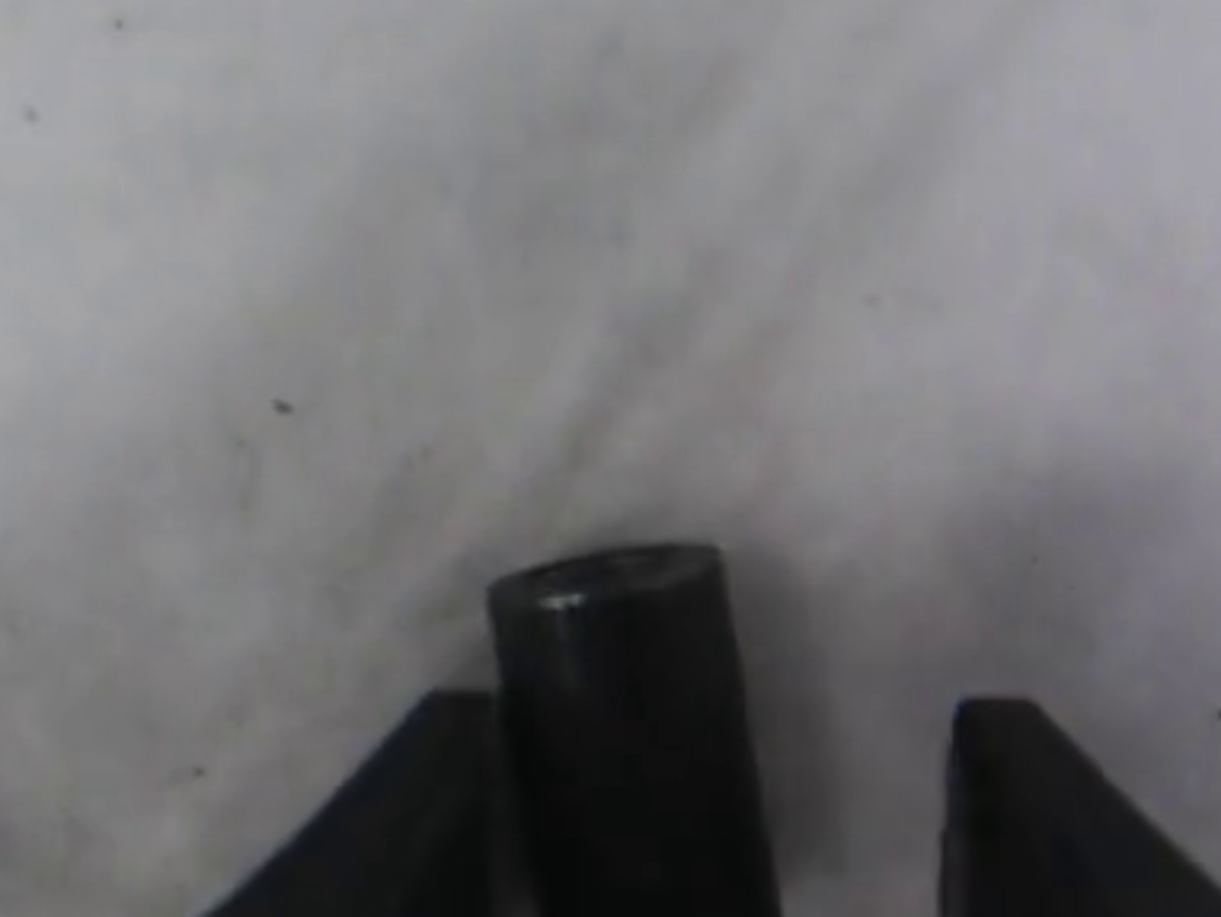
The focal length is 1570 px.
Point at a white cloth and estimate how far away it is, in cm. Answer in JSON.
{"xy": [634, 46], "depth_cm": 12.6}
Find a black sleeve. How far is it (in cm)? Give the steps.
Pixel: (637, 793)
Opposite edges: (519, 828), (759, 789)
Size in pixels = √((759 − 519)² + (828 − 789)²) = 243 px
Real size ≈ 1.8 cm
Depth = focal length × real size ÷ size in pixels = 1570 × 1.8 ÷ 243 = 11.6 cm
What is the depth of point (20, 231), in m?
0.119
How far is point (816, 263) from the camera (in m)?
0.129
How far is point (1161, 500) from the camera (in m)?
0.133
